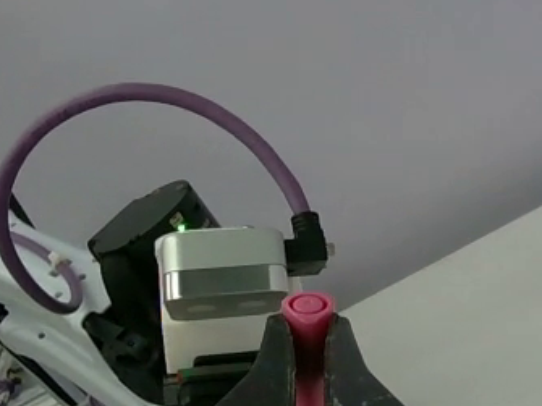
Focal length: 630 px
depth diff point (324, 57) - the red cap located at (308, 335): 0.586 m.
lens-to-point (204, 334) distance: 0.242 m.
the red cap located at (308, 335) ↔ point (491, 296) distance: 0.591 m.
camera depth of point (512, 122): 0.772 m.
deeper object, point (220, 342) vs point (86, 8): Point (86, 8).
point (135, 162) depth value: 0.745 m.
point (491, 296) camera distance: 0.670 m.
